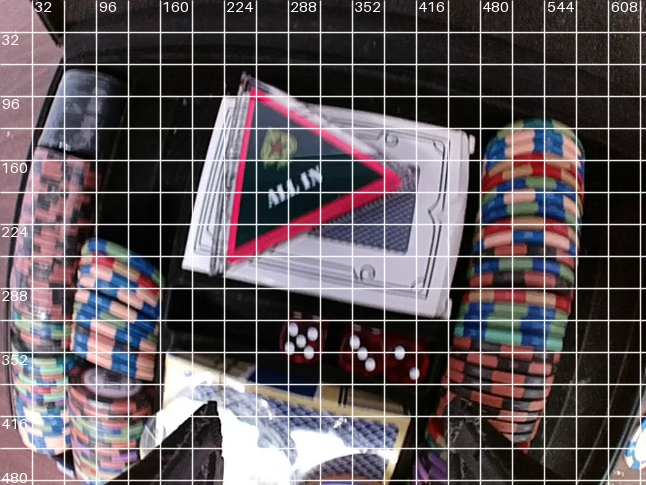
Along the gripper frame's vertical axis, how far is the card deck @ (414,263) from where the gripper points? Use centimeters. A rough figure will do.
up by 4 cm

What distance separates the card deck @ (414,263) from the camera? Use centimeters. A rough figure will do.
around 10 cm

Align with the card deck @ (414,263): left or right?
right

